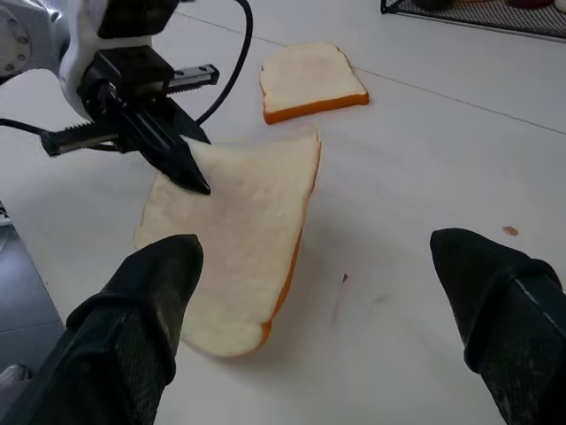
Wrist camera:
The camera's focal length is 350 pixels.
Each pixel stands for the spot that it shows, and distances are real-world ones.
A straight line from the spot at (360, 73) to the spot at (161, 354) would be 412 mm long.
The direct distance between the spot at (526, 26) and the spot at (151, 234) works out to 493 mm.
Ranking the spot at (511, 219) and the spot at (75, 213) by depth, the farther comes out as the spot at (75, 213).
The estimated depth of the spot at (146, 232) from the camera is 224 mm.
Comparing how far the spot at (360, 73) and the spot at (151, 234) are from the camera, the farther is the spot at (360, 73).
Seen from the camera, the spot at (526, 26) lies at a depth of 421 mm.
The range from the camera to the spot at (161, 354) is 72 mm.
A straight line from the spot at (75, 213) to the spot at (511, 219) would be 383 mm long.
